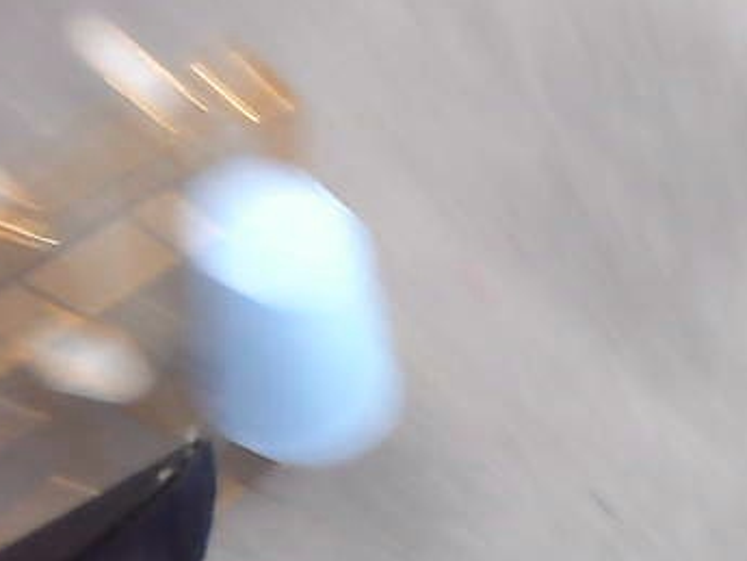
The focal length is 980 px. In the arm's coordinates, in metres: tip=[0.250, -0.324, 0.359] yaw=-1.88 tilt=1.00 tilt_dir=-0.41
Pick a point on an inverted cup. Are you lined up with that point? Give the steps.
Inverted cup: at (293, 317)
Spot straight below the gripper: below the image
Error right in the image: about -0.048 m
Error up in the image: about 0.145 m
Image right, in the arm's axes = (cos(yaw), sin(yaw)) = (cos(-1.88), sin(-1.88)) = (-0.304, -0.953)
Image up, in the arm's axes = (-sin(yaw), cos(yaw)) = (0.953, -0.304)
Move = error right * image right + error up * image up = -0.048 * (-0.304, -0.953) + 0.145 * (0.953, -0.304) = (0.153, 0.002) m
New position = tip + move = (0.250, -0.324) + (0.153, 0.002) = (0.403, -0.322) m
Length of the move = sqrt(0.153^2 + 0.002^2) = 0.153 m
Lined up (within 0.02 m)? 0.153 >= 0.02, so no
